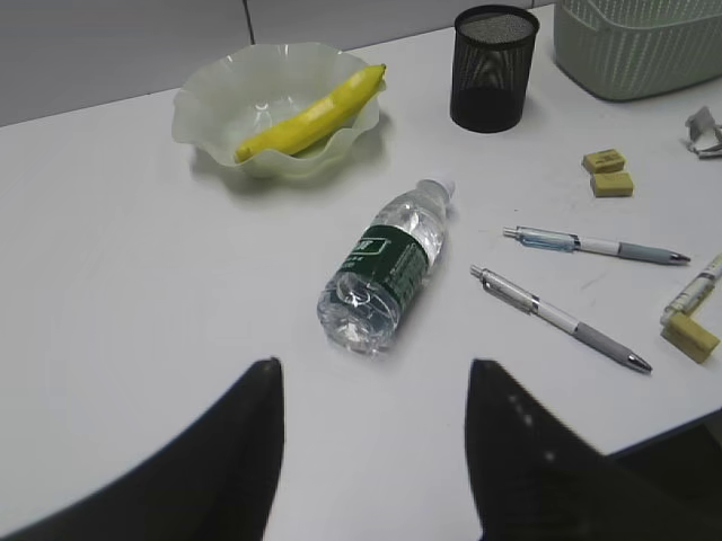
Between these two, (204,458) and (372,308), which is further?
(372,308)

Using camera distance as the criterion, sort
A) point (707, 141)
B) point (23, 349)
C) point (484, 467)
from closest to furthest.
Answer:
1. point (484, 467)
2. point (23, 349)
3. point (707, 141)

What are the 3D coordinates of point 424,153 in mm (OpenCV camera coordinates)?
(65, -97, 563)

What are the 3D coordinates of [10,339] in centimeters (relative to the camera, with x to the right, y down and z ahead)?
(-27.3, 7.1, 43.6)

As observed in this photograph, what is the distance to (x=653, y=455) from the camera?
37.1 centimetres

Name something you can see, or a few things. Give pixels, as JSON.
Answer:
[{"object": "water bottle", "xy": [384, 271]}]

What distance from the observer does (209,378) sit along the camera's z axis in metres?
0.402

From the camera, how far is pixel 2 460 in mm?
370

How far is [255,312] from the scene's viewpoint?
1.442 feet

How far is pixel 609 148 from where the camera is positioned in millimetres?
549

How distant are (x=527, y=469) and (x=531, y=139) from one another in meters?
0.530

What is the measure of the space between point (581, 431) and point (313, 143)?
14.26 inches

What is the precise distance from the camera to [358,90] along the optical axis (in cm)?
55.3

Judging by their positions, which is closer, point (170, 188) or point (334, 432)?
point (334, 432)

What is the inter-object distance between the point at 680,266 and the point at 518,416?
0.422 metres

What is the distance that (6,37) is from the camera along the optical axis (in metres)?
0.579

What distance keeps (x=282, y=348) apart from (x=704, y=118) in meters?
0.454

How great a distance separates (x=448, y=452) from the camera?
0.356 meters
